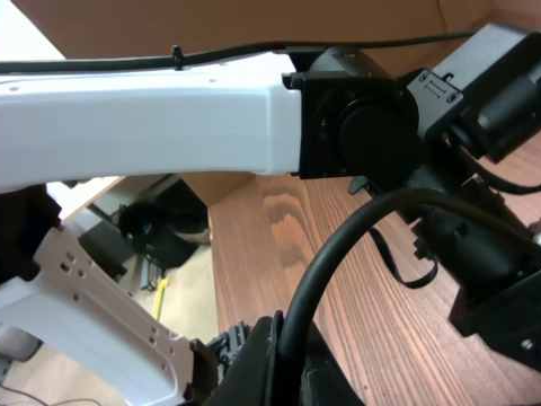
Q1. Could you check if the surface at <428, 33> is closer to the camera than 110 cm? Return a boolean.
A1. True

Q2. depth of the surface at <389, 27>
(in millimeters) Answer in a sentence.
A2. The estimated depth of the surface at <389, 27> from the camera is 746 mm.

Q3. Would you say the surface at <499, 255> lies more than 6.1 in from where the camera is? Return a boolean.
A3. True

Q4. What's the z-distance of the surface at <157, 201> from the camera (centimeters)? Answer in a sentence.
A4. The surface at <157, 201> is at a depth of 231.5 cm.

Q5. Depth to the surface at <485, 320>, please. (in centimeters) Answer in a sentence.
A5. The camera is separated from the surface at <485, 320> by 20.0 cm.

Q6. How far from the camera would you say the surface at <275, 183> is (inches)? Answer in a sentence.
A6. The surface at <275, 183> is at a depth of 31.8 in.

